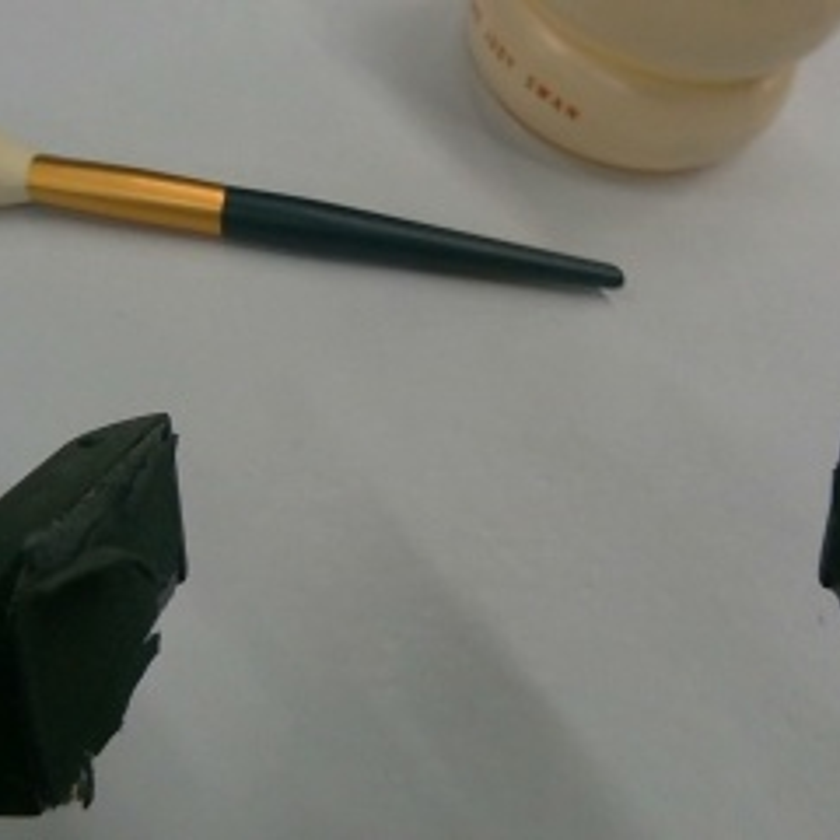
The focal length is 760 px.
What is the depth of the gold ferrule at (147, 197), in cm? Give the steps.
Real span ≈ 4.5 cm
Edges: (28, 176), (221, 211)
Span in pixels = √((221 - 28)² + (211 - 176)²) = 196 px
Depth = focal length × real span / span in pixels = 760 × 4.5 / 196 = 17.4 cm
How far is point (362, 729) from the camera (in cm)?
14.8
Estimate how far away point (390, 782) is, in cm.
14.5
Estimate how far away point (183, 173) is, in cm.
20.1
